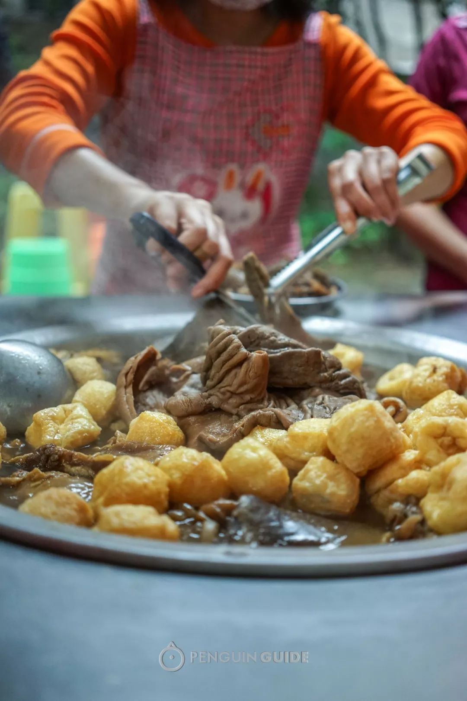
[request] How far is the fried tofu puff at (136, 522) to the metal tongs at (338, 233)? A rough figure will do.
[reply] Just about 49 cm.
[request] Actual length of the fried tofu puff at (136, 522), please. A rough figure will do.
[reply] 6 cm.
